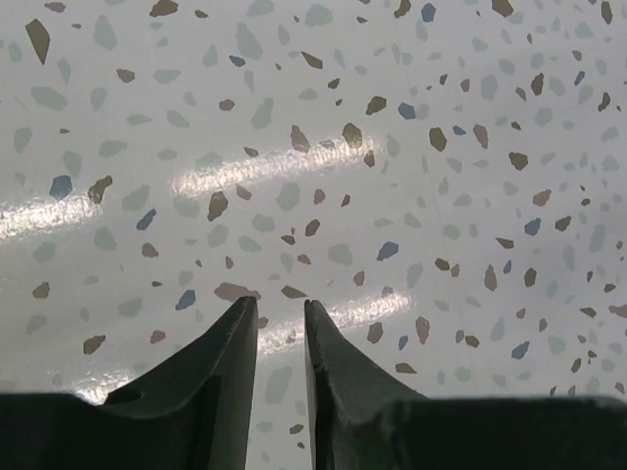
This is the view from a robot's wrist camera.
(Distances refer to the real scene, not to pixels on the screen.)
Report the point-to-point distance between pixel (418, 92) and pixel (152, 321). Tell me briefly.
Estimated: 10.0 inches.
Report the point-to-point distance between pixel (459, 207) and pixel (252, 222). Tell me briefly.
Estimated: 6.4 inches.
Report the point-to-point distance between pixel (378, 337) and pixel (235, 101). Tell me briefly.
Estimated: 7.7 inches.
